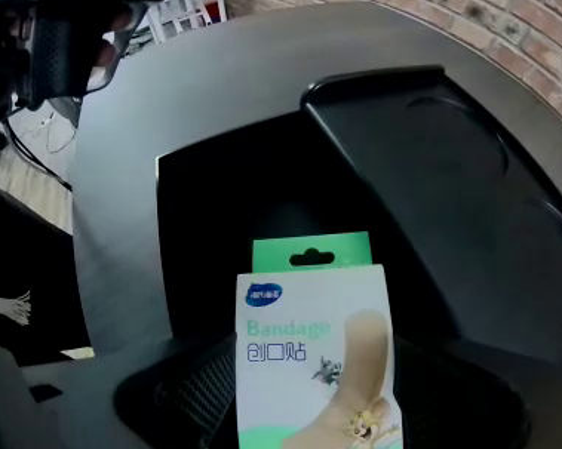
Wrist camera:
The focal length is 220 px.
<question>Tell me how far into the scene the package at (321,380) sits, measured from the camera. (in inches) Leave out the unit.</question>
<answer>3.1</answer>
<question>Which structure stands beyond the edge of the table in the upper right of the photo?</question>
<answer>A brick wall</answer>
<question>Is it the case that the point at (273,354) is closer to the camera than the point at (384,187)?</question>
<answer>yep</answer>
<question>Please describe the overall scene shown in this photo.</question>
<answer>A white and green box with cartoon characters printed on it is held up close to the camera, above a grey table. Black tray-like objects rest on the table behind it. A brick wall is visible at the upper right, and part of a dark device with fingers around it appears at the upper left.</answer>
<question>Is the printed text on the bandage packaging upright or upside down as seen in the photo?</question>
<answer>Upright</answer>
